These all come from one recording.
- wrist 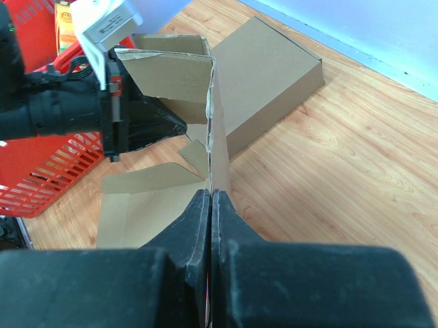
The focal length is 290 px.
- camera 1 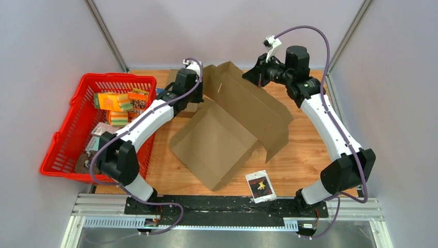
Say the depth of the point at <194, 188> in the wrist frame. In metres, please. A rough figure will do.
Somewhere near 0.54 m.
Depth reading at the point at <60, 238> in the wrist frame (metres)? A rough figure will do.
Close to 0.58 m.
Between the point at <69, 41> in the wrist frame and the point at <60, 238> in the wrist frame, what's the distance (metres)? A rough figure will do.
I get 0.38 m.
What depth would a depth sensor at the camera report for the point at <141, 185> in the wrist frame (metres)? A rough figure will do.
0.56 m, roughly.
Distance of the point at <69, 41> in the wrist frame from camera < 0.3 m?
No
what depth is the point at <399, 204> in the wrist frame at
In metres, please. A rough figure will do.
The camera is 0.43 m from the point at <399, 204> in the wrist frame.
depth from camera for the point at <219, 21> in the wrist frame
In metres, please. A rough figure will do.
Roughly 0.70 m.
